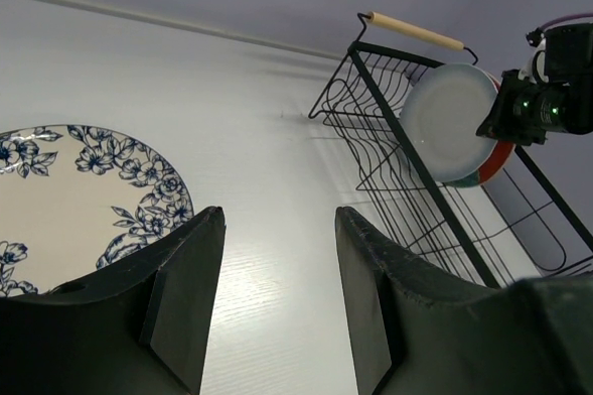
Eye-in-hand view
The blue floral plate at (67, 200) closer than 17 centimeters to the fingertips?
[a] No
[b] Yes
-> [a]
